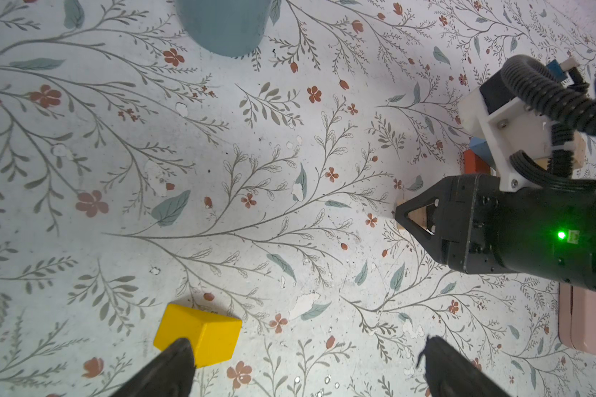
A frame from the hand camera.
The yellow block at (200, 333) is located 105 mm from the end effector's fingertips.
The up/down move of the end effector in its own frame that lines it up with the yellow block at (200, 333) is 54 mm down.
